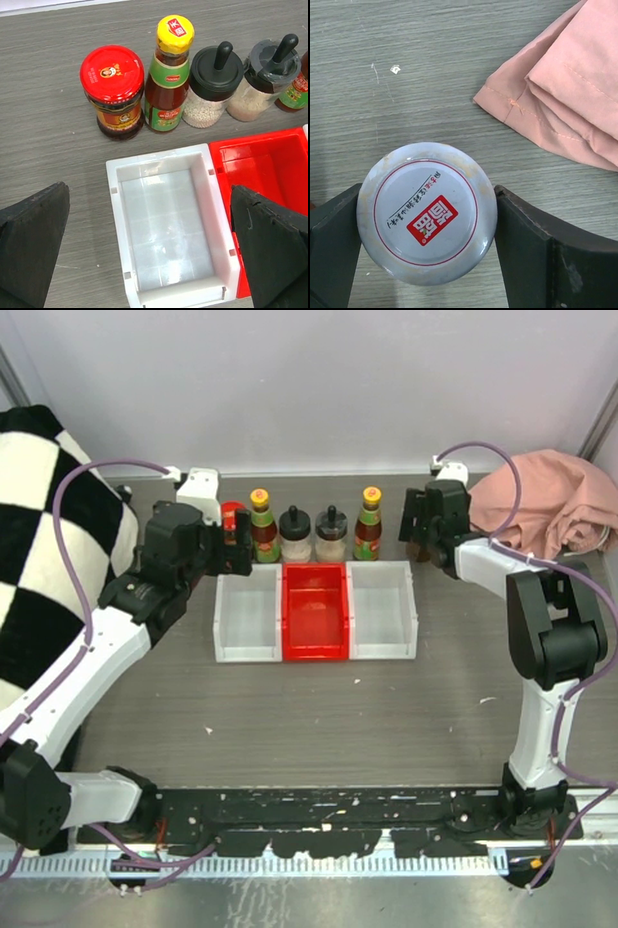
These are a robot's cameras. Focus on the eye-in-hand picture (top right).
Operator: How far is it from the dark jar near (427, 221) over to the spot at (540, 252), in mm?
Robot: approx 45 millimeters
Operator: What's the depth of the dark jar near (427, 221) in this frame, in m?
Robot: Somewhere near 0.109 meters.
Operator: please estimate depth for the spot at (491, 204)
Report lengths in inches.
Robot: About 4.6 inches from the camera.
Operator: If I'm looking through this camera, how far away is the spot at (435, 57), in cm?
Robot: Somewhere near 22.8 centimeters.
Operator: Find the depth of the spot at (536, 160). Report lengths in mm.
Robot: Roughly 220 millimeters from the viewpoint.
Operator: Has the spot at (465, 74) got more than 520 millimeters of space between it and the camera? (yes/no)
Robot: No.
